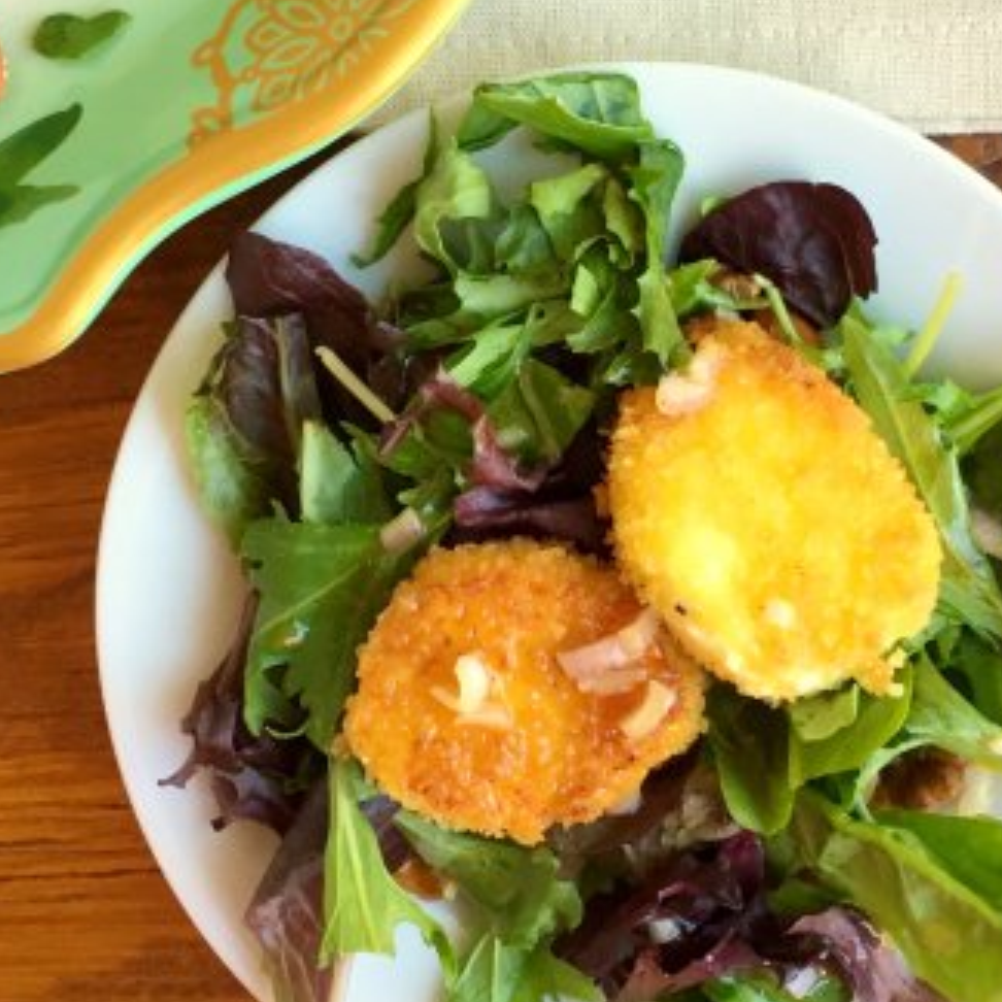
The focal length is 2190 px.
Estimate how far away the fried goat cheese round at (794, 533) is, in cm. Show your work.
Edge pixels: (622, 399), (892, 682)
Actual size: about 6.1 cm
Size in pixels = sqrt((892 - 622)^2 + (682 - 399)^2) = 391 px
Distance from the camera = focal length * actual size / size in pixels = 2190 * 6.1 / 391 = 34.2 cm
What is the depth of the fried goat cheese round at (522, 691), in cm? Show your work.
Edge pixels: (345, 706), (704, 704)
Actual size: about 5.7 cm
Size in pixels = sqrt((704 - 345)^2 + (706 - 704)^2) = 359 px
Distance from the camera = focal length * actual size / size in pixels = 2190 * 5.7 / 359 = 34.8 cm
